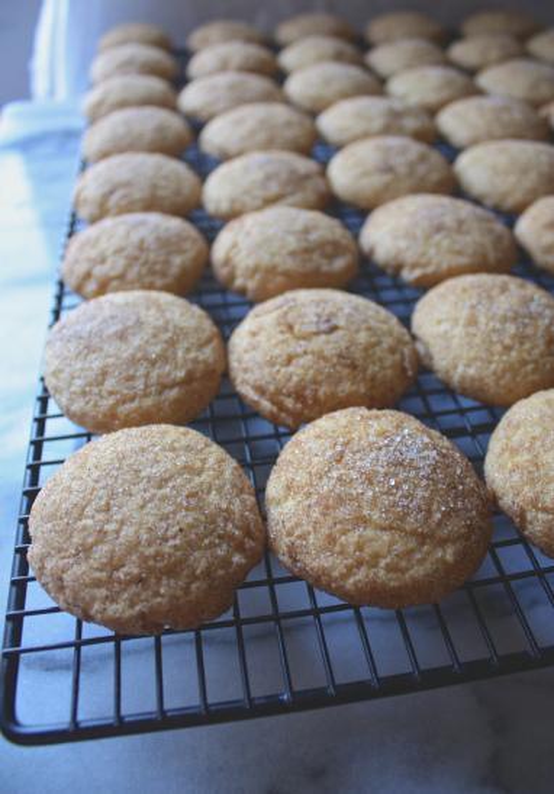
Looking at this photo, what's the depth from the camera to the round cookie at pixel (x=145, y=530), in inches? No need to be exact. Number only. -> 11
